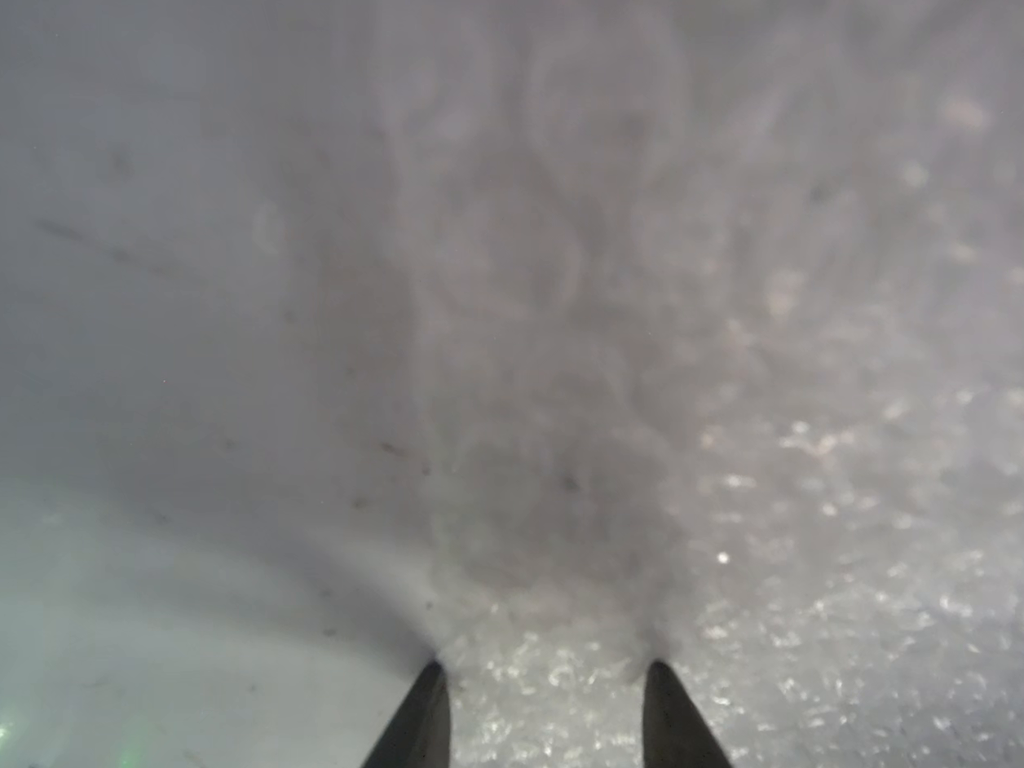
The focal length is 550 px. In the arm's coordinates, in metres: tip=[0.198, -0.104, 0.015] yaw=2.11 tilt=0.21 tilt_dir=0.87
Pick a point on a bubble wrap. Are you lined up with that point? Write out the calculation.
Bubble wrap: pixel (885, 578)
Where the gripper would land: (556, 671)
Gap right in the picture: about 0.051 m
Gap up in the picture: about 0.023 m
Picture right, in the arm's axes = (cos(yaw), sin(yaw)) = (cos(2.11), sin(2.11)) = (-0.513, 0.858)
Picture up, in the arm's axes = (-sin(yaw), cos(yaw)) = (-0.858, -0.513)
Move = gap right * picture right + gap up * picture up = 0.051 * (-0.513, 0.858) + 0.023 * (-0.858, -0.513) = (-0.046, 0.032) m
Goal = tip + move = (0.198, -0.104) + (-0.046, 0.032) = (0.152, -0.072) m
Distance to move = sqrt((-0.046)^2 + 0.032^2) = 0.056 m
Lined up (within 0.02 m)? 0.056 >= 0.02, so no
